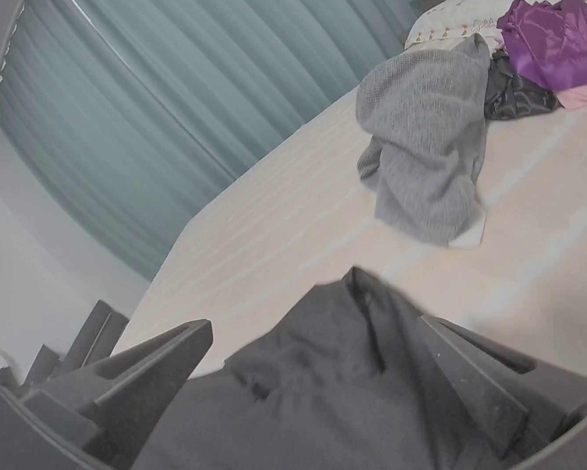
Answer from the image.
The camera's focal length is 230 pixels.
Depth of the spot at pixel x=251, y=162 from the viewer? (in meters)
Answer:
Around 1.405 meters.
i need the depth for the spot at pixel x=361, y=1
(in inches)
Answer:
It's 32.2 inches away.
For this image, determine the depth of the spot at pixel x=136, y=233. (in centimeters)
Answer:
It's 184.1 centimeters away.
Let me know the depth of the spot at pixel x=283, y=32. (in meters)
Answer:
0.933 meters from the camera.
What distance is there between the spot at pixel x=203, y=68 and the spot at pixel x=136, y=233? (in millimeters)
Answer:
About 1513 millimeters, straight-line.
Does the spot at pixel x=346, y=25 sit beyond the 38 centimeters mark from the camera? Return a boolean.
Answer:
true
